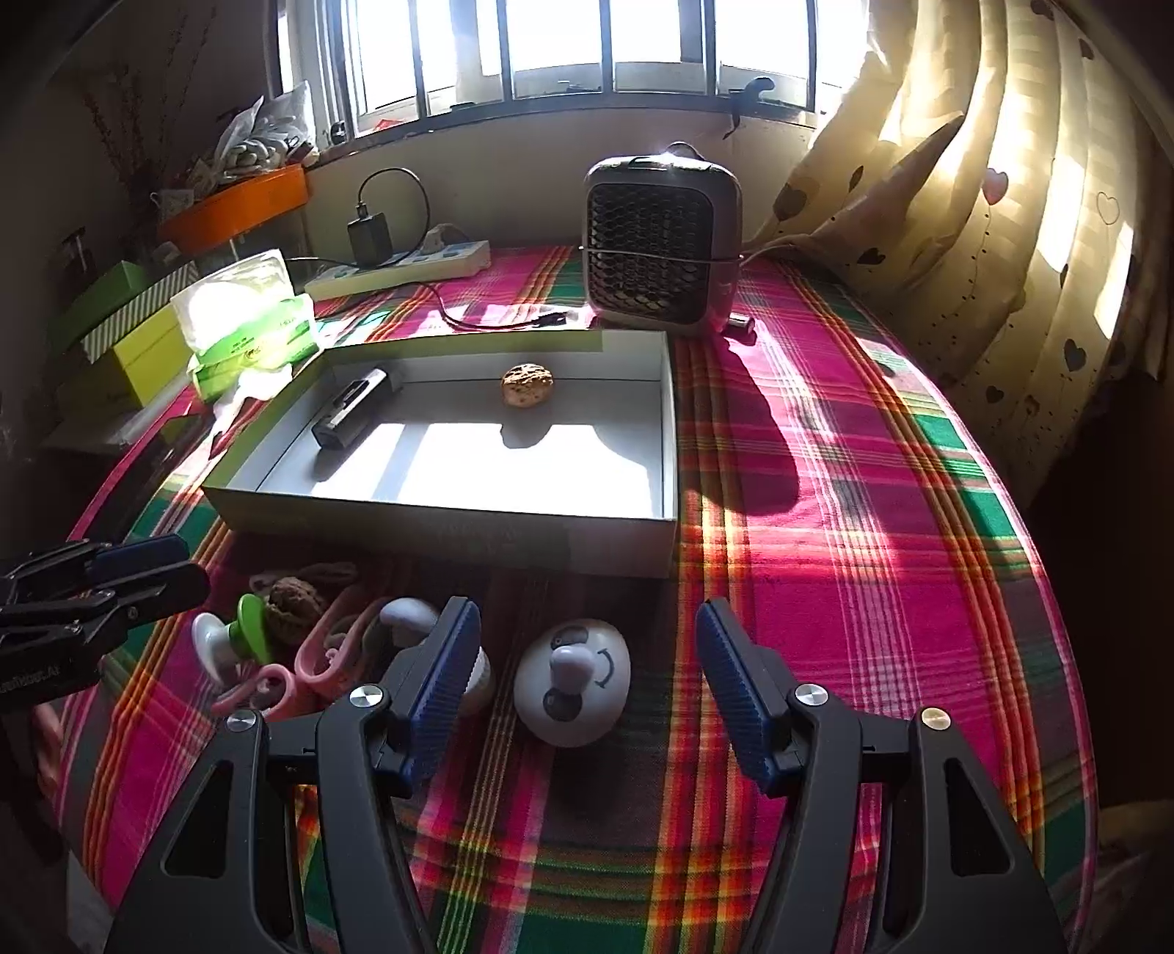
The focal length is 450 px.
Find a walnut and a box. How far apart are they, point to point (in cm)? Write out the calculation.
Walnut: at (527, 385), depth ≈ 24.0 cm
Box: at (569, 481), depth ≈ 21.5 cm
Difference across the image ≈ 5.8 cm
Depth difference = 24.0 − 21.5 = 2.5 cm
Distance = √(difference across the image² + depth difference²) = √(5.8² + 2.5²) = 6.3 cm
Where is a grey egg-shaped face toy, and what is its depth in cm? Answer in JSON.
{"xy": [572, 680], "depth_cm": 12.6}
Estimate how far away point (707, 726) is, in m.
0.133
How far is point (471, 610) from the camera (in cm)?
11.1
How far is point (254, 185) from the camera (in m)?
0.403
